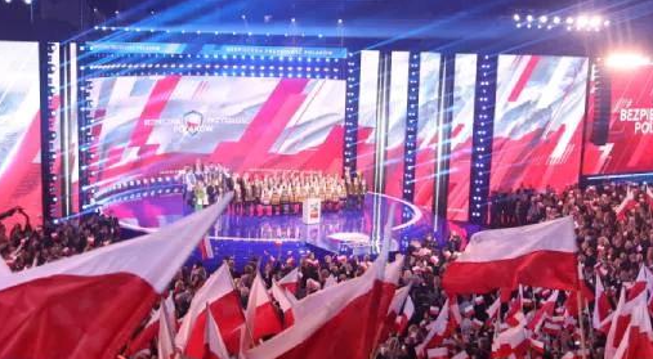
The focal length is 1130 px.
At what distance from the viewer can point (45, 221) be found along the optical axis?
28169mm

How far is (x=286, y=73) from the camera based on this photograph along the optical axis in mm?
33844

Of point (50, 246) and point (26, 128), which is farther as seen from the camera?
point (26, 128)

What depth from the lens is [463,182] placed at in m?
36.5

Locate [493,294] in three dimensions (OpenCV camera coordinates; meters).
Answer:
(2.87, 1.98, 19.47)

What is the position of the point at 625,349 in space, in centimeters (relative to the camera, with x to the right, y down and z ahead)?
(252, 144, 957)

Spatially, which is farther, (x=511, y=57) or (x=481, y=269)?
(x=511, y=57)

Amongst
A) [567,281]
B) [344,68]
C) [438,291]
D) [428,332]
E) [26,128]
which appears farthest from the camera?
[344,68]

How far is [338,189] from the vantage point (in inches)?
1286

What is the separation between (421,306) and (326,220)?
1312 centimetres

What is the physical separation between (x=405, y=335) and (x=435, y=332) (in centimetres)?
290

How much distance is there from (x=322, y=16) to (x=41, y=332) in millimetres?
31439

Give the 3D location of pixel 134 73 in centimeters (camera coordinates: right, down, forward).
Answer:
(-526, -288, 3118)

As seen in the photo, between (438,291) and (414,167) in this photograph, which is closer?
(438,291)

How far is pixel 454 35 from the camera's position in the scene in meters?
36.0

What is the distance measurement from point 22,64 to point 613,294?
15.8m

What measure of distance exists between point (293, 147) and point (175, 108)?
13.3ft

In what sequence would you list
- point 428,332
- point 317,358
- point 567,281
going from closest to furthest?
1. point 317,358
2. point 567,281
3. point 428,332

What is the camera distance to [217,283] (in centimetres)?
880

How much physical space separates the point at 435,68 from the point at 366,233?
282 inches

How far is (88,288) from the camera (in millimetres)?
4773

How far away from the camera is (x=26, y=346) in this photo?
4.64 meters

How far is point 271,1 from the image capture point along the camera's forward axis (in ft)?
114
